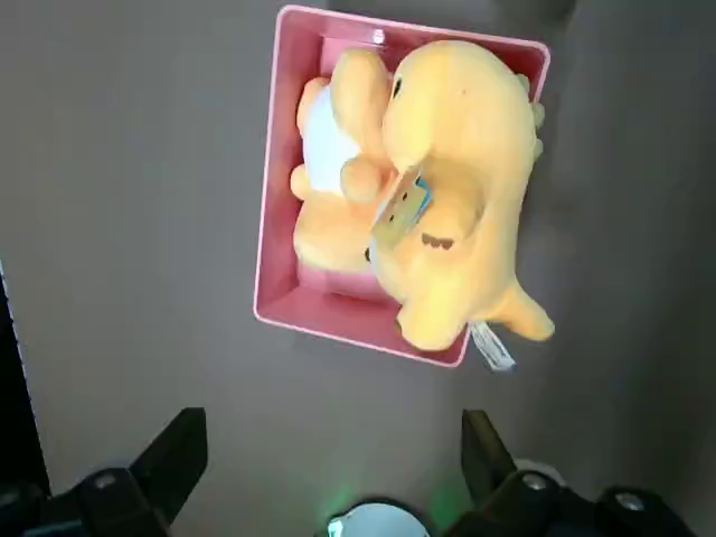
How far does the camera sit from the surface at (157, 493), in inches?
Its depth is about 4.3 inches.
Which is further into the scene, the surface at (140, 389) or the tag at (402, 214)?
I'd go with the surface at (140, 389).
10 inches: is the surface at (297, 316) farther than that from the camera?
Yes
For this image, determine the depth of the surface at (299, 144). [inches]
Estimated at 19.4 inches.
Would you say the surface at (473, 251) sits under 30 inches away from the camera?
Yes
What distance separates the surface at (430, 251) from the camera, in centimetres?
Roughly 30.6 centimetres from the viewpoint.
